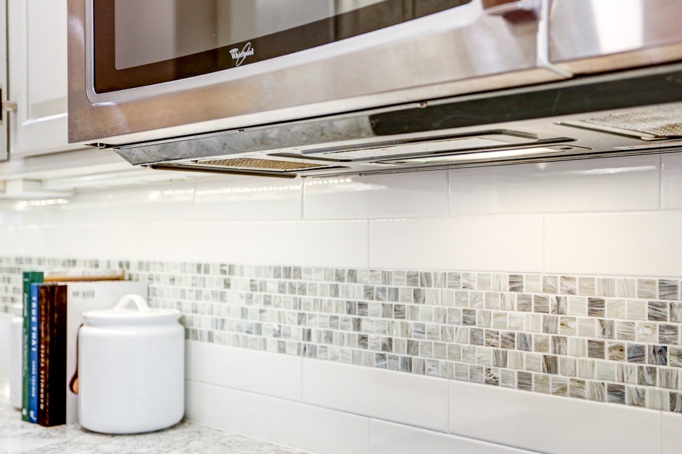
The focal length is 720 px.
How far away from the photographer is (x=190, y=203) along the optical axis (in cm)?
150

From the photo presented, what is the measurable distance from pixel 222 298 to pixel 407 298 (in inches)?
18.2

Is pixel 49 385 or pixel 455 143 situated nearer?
pixel 455 143

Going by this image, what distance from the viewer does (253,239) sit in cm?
137

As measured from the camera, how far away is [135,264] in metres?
1.63

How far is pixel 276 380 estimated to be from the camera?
4.34ft

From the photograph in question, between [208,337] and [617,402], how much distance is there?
0.84 metres

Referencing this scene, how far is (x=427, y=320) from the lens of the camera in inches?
42.7

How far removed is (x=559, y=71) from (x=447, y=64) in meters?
0.09

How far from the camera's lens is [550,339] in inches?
37.1

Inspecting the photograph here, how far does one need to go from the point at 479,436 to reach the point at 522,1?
68cm

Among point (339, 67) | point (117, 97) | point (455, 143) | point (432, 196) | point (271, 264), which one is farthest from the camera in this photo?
point (271, 264)

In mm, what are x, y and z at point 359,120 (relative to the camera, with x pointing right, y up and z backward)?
(19, 104, -711)

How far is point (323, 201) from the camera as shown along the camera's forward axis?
125cm

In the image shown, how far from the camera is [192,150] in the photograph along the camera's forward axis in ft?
2.97

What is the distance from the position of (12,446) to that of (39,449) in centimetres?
6

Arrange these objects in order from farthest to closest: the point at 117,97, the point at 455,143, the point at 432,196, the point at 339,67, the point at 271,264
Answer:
the point at 271,264 → the point at 432,196 → the point at 117,97 → the point at 455,143 → the point at 339,67

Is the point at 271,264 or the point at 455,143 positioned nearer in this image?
the point at 455,143

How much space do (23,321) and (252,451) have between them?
1.89 feet

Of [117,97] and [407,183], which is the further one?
[407,183]

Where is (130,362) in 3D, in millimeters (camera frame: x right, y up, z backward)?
(-394, -254, -1354)

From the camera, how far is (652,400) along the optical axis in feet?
2.79

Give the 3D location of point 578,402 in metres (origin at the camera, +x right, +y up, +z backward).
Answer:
(0.31, -0.23, -0.91)
